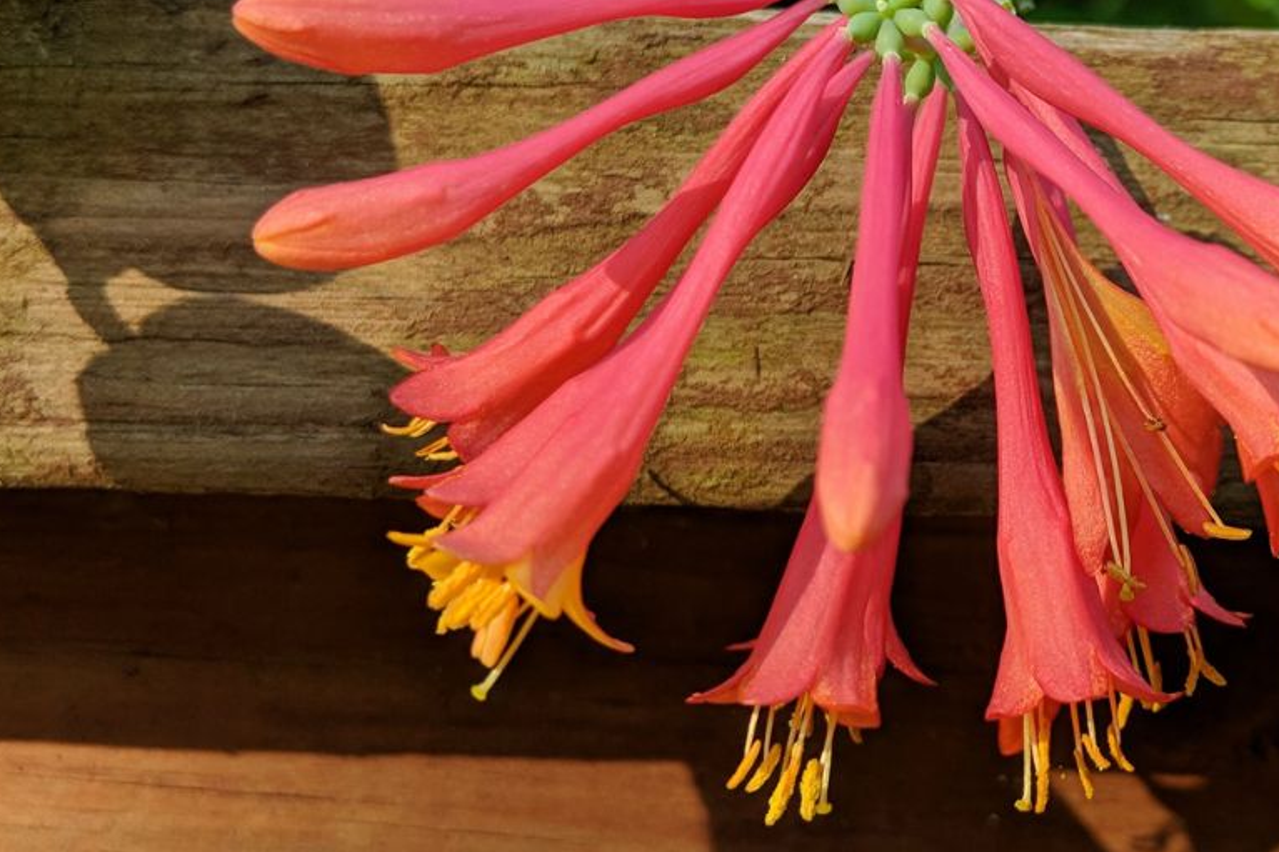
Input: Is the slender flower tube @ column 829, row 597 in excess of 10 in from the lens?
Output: no
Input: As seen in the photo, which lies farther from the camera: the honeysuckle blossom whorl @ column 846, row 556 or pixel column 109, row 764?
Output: Of the pair the honeysuckle blossom whorl @ column 846, row 556 and pixel column 109, row 764, the one farther out is pixel column 109, row 764.
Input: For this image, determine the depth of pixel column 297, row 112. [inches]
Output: The estimated depth of pixel column 297, row 112 from the camera is 8 in.
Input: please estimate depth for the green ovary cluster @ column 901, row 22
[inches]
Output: The image puts the green ovary cluster @ column 901, row 22 at a depth of 7 in.
